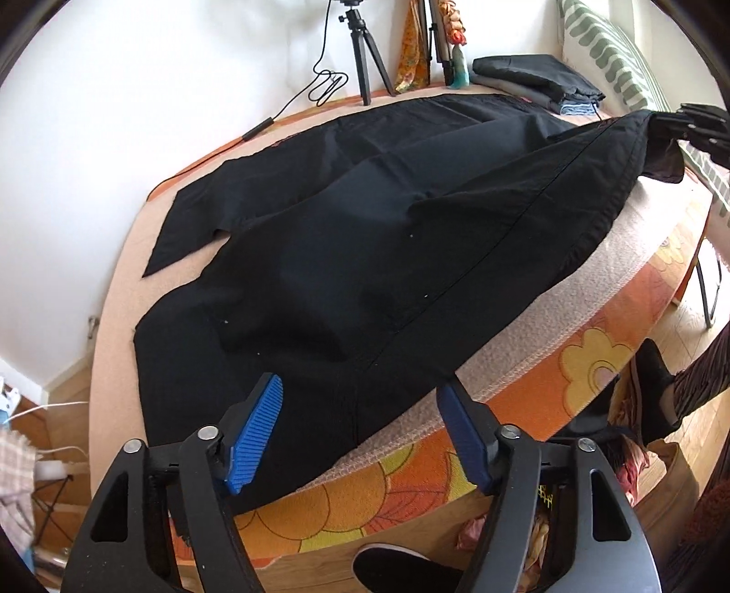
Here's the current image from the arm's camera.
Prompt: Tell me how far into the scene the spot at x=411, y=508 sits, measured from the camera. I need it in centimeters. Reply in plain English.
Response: The spot at x=411, y=508 has a depth from the camera of 10.8 centimeters.

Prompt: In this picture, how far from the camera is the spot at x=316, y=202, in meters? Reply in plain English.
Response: From the viewpoint of this photo, the spot at x=316, y=202 is 0.183 meters away.

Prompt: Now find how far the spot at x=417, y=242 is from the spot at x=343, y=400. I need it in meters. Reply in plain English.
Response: From the spot at x=343, y=400 to the spot at x=417, y=242 it is 0.106 meters.

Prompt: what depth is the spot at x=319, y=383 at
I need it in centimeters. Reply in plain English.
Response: From where the picture was taken, the spot at x=319, y=383 is about 14.3 centimeters away.

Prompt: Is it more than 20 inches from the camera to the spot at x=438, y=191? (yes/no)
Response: no

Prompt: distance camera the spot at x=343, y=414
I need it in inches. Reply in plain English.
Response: The distance between the lens and the spot at x=343, y=414 is 5.2 inches.

